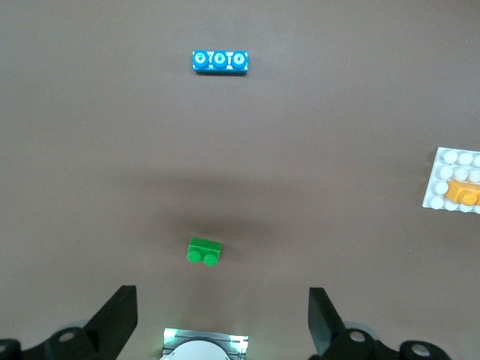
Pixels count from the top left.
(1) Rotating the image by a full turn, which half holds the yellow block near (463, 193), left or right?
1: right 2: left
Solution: 1
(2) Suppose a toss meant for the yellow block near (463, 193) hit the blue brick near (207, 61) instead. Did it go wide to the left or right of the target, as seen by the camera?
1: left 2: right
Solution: 1
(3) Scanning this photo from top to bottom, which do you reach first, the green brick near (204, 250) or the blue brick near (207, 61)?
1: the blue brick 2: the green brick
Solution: 1
